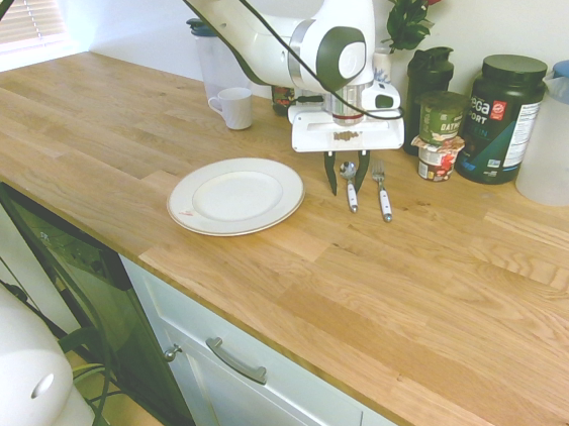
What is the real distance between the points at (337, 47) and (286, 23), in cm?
8.6
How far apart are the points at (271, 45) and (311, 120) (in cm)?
15.8
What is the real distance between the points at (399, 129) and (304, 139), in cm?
16.4
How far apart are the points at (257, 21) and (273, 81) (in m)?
0.08
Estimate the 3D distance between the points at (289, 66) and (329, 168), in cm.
23.4
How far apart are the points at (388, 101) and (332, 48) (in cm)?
16.3
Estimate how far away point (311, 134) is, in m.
0.69
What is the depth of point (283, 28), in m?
0.54
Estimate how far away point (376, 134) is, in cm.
68.7
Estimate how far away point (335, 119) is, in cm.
66.7
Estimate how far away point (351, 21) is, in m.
0.55
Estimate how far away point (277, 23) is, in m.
0.54
